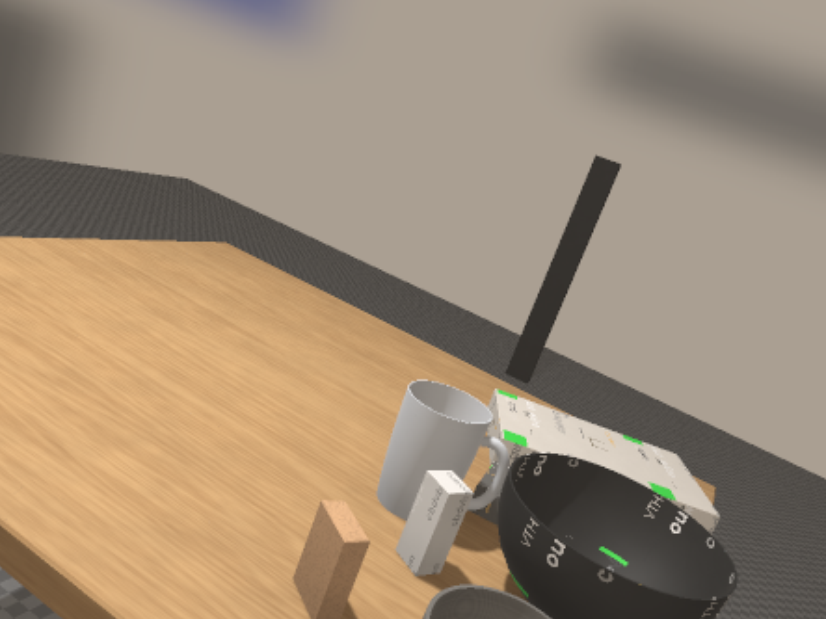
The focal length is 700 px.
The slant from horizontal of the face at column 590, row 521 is 61°.
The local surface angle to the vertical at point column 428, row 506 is 0°.
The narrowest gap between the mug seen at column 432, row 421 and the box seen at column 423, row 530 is 29mm.
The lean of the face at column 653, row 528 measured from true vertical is 13°.
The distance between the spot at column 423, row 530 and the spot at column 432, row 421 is 88mm.
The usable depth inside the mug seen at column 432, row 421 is 101mm.
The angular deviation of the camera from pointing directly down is 76°.
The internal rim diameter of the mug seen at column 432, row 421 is 75mm.
